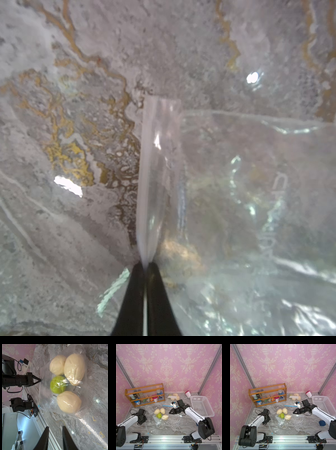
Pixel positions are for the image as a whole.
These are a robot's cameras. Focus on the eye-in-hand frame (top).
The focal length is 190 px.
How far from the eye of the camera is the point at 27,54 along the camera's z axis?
0.210 ft

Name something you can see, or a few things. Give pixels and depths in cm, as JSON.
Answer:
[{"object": "bag", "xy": [257, 204], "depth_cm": 9.8}]

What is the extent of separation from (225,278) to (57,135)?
0.352 ft

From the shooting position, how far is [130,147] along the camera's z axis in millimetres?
80

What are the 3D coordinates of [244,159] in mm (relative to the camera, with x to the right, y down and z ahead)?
(34, -4, 90)

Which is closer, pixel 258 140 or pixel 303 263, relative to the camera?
pixel 258 140

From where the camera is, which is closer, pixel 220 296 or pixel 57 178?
pixel 57 178

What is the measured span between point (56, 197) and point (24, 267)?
3.9 cm

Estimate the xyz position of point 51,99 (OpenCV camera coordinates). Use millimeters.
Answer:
(-46, -25, 69)

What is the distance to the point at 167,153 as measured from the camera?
0.083 m

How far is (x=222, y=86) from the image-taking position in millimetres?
80

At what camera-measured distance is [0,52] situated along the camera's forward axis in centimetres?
6.2

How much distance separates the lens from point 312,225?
0.106 metres

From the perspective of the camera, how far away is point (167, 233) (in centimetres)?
9.4

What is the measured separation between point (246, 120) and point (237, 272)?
75 millimetres

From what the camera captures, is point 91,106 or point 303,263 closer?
point 91,106

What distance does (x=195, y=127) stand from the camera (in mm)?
82

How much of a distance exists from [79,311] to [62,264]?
0.028 m
